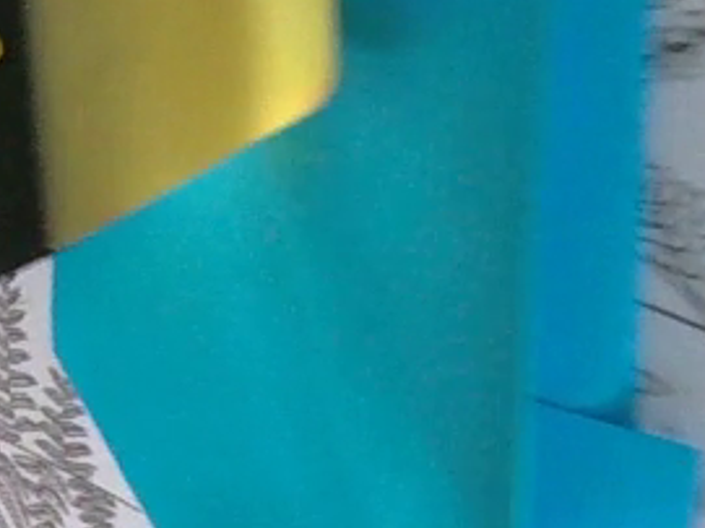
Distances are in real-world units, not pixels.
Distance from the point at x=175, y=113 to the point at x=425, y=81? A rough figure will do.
32 mm.
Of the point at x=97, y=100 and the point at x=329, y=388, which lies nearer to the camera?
The point at x=97, y=100.
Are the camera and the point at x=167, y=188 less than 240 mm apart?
Yes.
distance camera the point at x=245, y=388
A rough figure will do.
142 mm.
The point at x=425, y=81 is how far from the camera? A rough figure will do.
117 mm.
